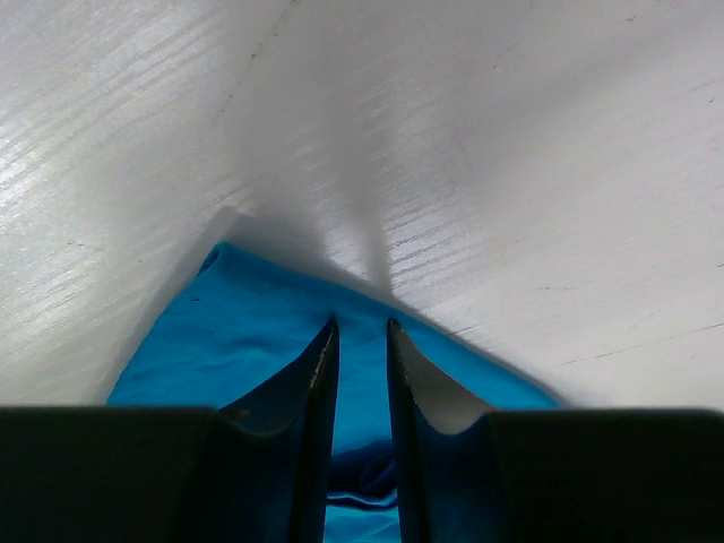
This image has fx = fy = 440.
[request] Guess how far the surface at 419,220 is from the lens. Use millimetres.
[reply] approximately 123 mm
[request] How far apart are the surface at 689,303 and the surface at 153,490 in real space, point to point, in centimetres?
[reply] approximately 20.0 cm
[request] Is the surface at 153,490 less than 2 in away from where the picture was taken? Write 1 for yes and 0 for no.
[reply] 1
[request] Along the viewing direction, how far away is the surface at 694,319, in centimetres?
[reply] approximately 18.1 cm
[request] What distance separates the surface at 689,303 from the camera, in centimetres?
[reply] approximately 17.2 cm
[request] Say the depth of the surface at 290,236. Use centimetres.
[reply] approximately 12.2 cm
